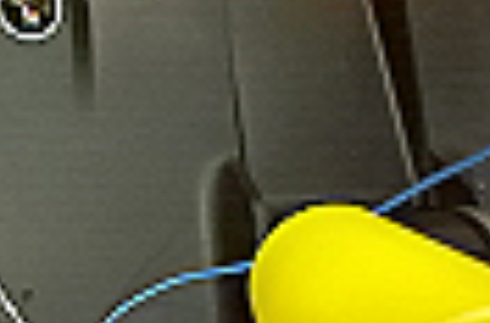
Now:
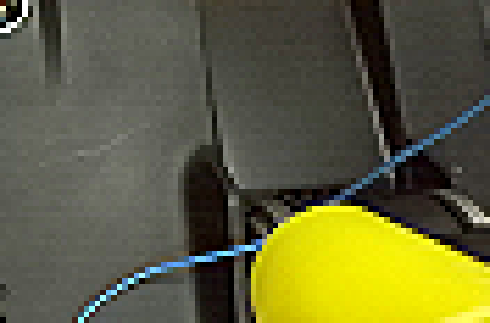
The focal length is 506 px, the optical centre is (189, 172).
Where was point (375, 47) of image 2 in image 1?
[402, 61]
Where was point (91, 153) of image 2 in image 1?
[119, 160]
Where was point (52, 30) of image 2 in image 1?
[82, 37]
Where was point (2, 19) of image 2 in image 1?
[35, 25]
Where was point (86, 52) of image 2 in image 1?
[116, 61]
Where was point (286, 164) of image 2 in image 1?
[310, 176]
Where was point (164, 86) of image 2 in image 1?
[192, 96]
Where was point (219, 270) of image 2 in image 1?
[243, 281]
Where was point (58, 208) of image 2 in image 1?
[85, 215]
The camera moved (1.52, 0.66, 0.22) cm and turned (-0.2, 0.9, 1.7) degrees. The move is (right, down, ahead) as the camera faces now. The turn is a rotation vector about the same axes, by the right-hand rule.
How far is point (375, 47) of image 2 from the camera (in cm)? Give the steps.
In image 1: (402, 61)
Lens distortion: small
Without the rotation = (402, 61) rotated by (0.2, -0.9, -1.7) degrees = (389, 54)
Parallax in x = 389 - 375 = 14 px
Pixels from centre = 389 - 189 = 200 px
Depth = (focal length × move right - pixels from centre × move ahead) / parallax = (506 × 1.52 - 200 × 0.22) / 14 = (769.12 - 44) / 14 = 725.12 / 14 = 51.8 cm
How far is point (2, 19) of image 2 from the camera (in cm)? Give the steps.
In image 1: (35, 25)
Lens distortion: small
Without the rotation = (35, 25) rotated by (0.2, -0.9, -1.7) degrees = (22, 27)
Parallax in x = 22 - 2 = 20 px
Pixels from centre = 22 - 189 = -167 px
Depth = (focal length × move right - pixels from centre × move ahead) / parallax = (506 × 1.52 - (-167) × 0.22) / 20 = (769.12 - (-36.74)) / 20 = 805.86 / 20 = 40.3 cm
